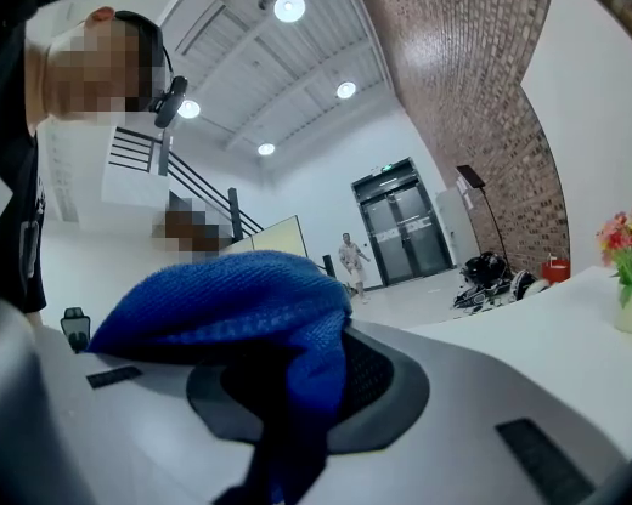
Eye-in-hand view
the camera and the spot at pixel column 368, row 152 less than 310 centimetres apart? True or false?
False
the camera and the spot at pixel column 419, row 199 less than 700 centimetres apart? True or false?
True
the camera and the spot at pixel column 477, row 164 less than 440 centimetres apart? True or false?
True
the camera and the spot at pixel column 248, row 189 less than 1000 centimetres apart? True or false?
True
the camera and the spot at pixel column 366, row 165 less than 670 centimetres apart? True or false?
True
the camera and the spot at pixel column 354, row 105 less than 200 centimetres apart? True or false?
False
